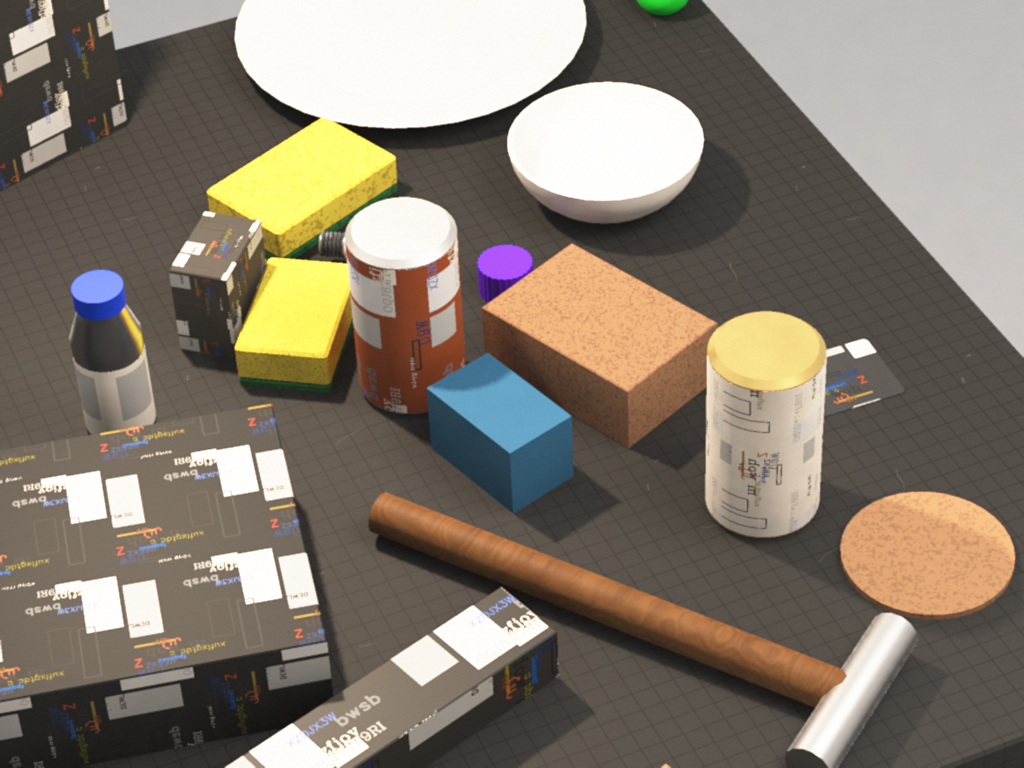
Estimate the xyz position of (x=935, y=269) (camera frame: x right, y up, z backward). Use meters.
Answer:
(0.271, 0.073, -1.769)

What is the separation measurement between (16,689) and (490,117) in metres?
0.63

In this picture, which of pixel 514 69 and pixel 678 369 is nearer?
pixel 678 369

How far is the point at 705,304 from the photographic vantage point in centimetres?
175.1

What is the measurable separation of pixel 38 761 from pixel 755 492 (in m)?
0.42

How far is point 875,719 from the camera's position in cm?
148.9

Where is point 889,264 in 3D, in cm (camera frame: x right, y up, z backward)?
(24.2, 7.7, -177.4)

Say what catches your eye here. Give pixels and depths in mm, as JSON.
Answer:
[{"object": "box", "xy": [600, 343], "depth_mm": 1656}]

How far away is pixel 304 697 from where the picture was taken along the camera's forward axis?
1487 millimetres

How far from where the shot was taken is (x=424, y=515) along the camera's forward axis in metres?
1.58

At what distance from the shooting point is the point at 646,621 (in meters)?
1.52

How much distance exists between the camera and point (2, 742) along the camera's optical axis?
4.787 ft

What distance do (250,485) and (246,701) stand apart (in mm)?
135

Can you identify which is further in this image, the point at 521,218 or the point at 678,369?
the point at 521,218

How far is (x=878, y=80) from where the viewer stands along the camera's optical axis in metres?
3.51

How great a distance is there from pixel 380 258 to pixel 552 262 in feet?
0.49

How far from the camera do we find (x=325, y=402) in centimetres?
169.6

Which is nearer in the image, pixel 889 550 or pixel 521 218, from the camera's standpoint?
pixel 889 550
